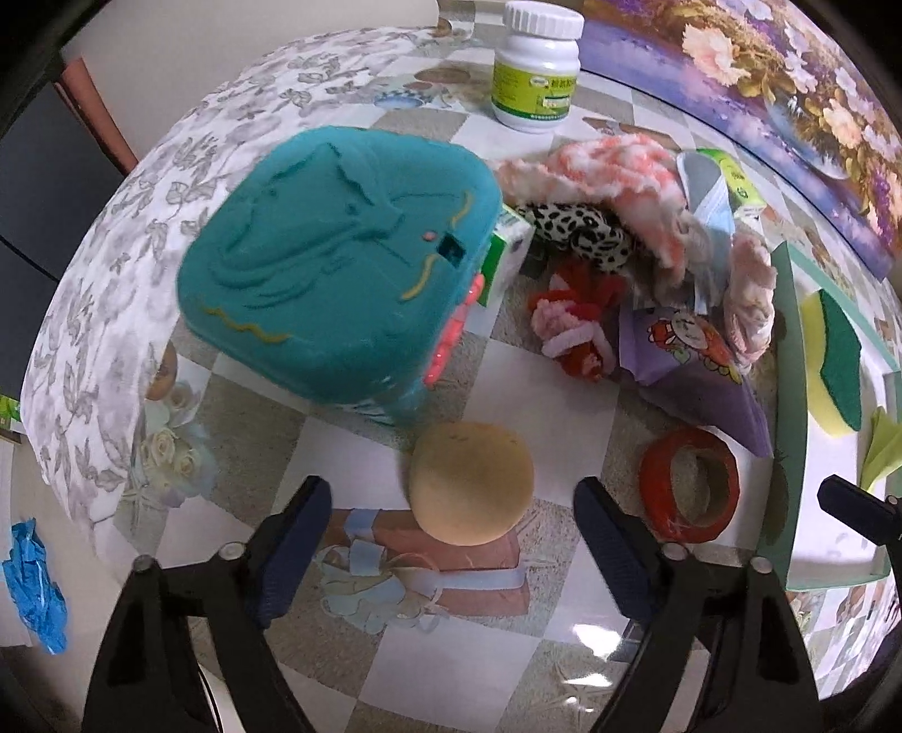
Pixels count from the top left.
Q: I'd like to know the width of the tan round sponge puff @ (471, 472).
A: 5.0 cm.
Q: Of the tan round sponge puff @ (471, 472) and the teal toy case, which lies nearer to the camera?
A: The teal toy case.
